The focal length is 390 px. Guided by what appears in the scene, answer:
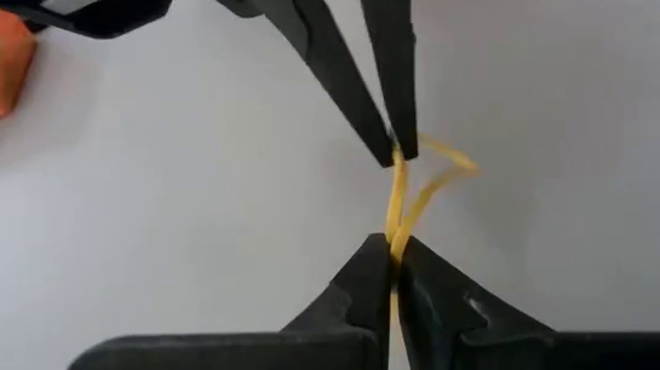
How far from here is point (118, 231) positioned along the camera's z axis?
287 mm

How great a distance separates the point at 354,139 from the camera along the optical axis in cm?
25.7

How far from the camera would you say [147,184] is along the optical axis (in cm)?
30.0

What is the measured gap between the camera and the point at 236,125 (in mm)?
300

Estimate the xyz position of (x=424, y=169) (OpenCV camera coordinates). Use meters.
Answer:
(0.055, -0.009, 0.227)

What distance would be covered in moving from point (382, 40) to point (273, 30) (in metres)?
0.264

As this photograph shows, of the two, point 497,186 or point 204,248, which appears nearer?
point 497,186

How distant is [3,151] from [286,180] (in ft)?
1.018

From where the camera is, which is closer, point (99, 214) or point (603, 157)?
point (603, 157)

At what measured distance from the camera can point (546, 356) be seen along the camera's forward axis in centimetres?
3.4

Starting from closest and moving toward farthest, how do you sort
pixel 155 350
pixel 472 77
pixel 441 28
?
pixel 155 350 < pixel 472 77 < pixel 441 28

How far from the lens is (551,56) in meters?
0.236

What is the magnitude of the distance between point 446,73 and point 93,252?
0.273m

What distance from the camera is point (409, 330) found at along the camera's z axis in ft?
0.280

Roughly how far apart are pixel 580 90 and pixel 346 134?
0.469 feet

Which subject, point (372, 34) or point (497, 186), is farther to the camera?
point (497, 186)

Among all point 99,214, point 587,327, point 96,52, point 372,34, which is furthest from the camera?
point 96,52

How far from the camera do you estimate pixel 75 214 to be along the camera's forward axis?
31.0 centimetres

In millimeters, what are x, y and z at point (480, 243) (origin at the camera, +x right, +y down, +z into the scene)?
(77, 30, 197)

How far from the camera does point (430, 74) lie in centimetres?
26.1

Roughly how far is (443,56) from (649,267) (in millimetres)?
173

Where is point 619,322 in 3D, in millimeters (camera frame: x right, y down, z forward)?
(126, 60, 160)
